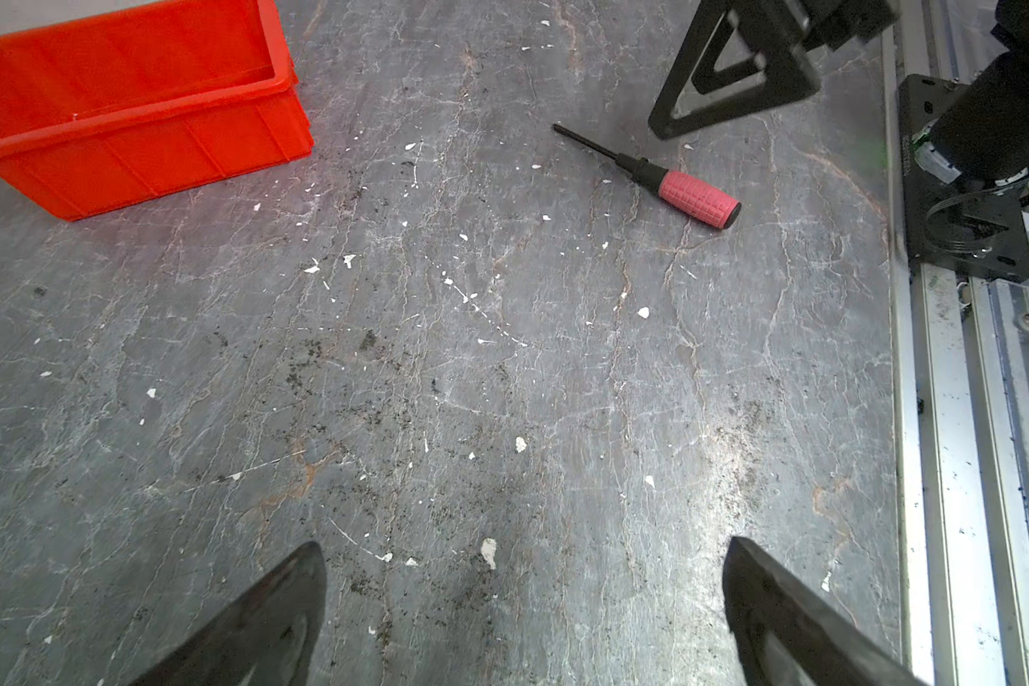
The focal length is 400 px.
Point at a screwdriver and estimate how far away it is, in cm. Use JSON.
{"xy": [687, 192], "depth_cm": 28.9}
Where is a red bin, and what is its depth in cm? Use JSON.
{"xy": [127, 75], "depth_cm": 32.0}
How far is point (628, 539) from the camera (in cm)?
20.5
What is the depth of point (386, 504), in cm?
21.3
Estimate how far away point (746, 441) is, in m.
0.227
